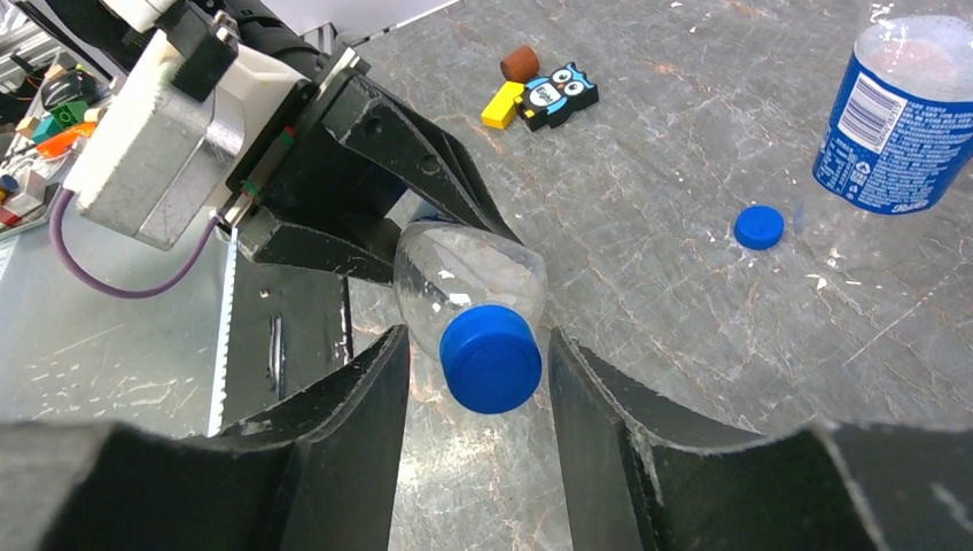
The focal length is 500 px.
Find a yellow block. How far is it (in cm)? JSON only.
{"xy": [498, 114], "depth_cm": 47.2}
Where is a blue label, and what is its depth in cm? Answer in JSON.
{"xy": [896, 144], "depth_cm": 22.5}
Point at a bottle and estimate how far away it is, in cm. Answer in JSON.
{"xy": [471, 278], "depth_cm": 18.1}
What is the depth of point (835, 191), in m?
0.271
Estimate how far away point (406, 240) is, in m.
0.211
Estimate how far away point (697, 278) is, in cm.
34.3
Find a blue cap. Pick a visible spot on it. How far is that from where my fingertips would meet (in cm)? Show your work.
Where the fingertips would meet: at (478, 333), depth ≈ 15.0 cm
Blue cap: at (488, 347), depth ≈ 14.0 cm
Ahead = object depth − fingertip depth = 14.0 − 15.0 = -1.0 cm
Right of the fingertips ≈ 0.3 cm
Down from the fingertips ≈ 0.3 cm
Total distance = √(ahead² + right² + down²) = √((-1.0)² + 0.3² + 0.3²) = 1.1 cm
